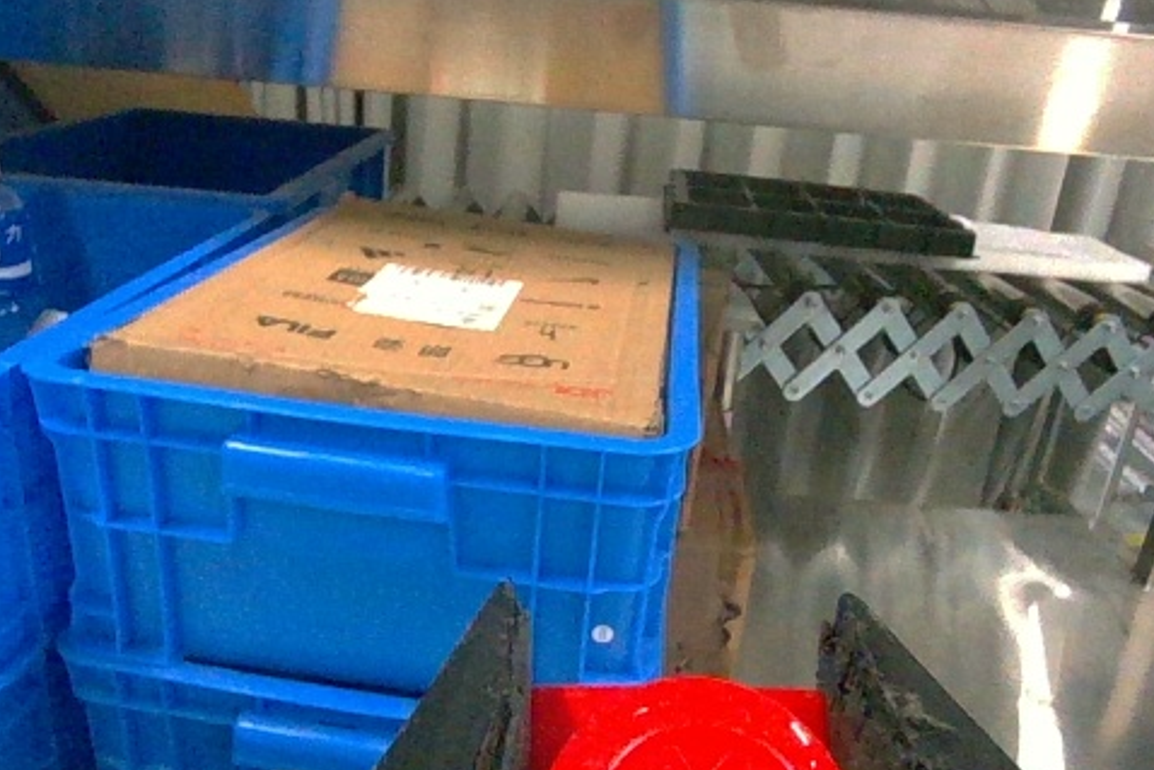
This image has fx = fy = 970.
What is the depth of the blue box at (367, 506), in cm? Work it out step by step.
Real size ~ 30.7 cm
Endpoints: (74, 547), (686, 462)
Apparent size = sqrt((686 - 74)**2 + (547 - 462)**2) = 618 px
Depth = focal length * real size / apparent size = 970 * 30.7 / 618 = 48.2 cm
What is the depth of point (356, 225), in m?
0.756
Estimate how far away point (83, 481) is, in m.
0.468
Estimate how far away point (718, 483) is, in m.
1.046
